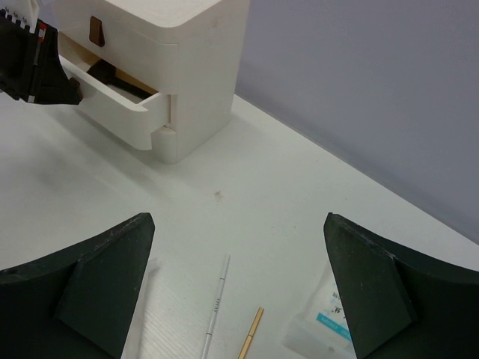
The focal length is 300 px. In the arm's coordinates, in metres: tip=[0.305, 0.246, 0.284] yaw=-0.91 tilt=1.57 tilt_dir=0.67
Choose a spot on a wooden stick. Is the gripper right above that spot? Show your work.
Wooden stick: pixel (251, 335)
Going straight down, the gripper lands at: (201, 344)
Offset right in the image ≈ 0.063 m
Offset up in the image ≈ 0.013 m
Image right, in the arm's axes = (cos(yaw), sin(yaw)) = (cos(-0.91), sin(-0.91)) = (0.614, -0.790)
Image up, in the arm's axes = (-sin(yaw), cos(yaw)) = (0.790, 0.614)
Move = offset right × image right + offset up × image up = 0.063 × (0.614, -0.790) + 0.013 × (0.790, 0.614) = (0.049, -0.042) m
New position = tip + move = (0.305, 0.246) + (0.049, -0.042) = (0.354, 0.204) m
Length of the move = √(0.049² + (-0.042)²) = 0.065 m
Lined up (within 0.02 m)? 0.065 ≥ 0.02, so no
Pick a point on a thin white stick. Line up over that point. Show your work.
Thin white stick: pixel (215, 307)
Going straight down, the gripper lands at: (201, 344)
Offset right in the image ≈ 0.015 m
Offset up in the image ≈ 0.045 m
Image right, in the arm's axes = (cos(yaw), sin(yaw)) = (cos(-0.91), sin(-0.91)) = (0.614, -0.790)
Image up, in the arm's axes = (-sin(yaw), cos(yaw)) = (0.790, 0.614)
Move = offset right × image right + offset up × image up = 0.015 × (0.614, -0.790) + 0.045 × (0.790, 0.614) = (0.045, 0.016) m
New position = tip + move = (0.305, 0.246) + (0.045, 0.016) = (0.350, 0.262) m
Length of the move = √(0.045² + 0.016²) = 0.048 m
Lined up before the move (within 0.02 m)? 0.048 ≥ 0.02, so no
